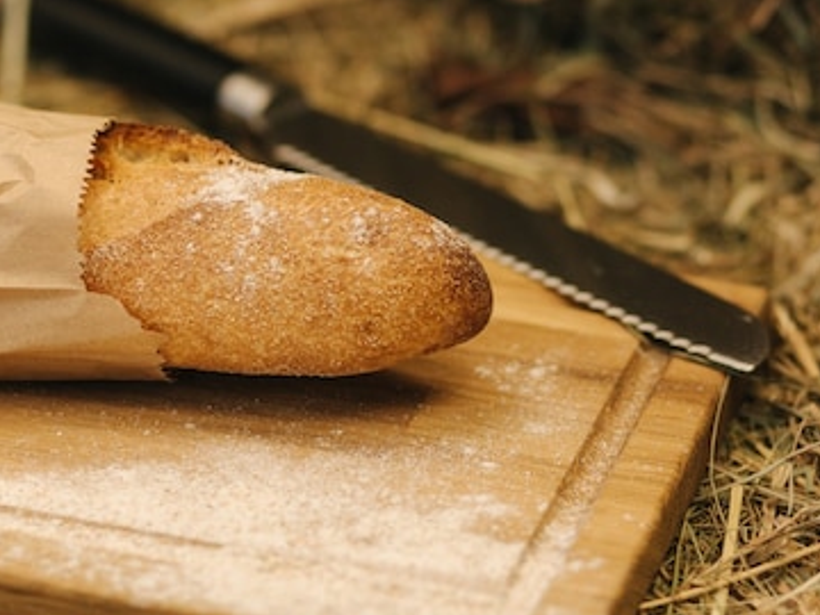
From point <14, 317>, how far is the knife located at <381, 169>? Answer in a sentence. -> I'd say 17.5 cm.
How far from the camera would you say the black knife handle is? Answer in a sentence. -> The depth is 99.5 cm.
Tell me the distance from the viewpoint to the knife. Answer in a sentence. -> It's roughly 90.2 cm from the lens.
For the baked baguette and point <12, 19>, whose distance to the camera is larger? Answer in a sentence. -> It would be point <12, 19>.
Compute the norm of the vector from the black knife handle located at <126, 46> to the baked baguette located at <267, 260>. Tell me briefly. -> Close to 24.5 cm.
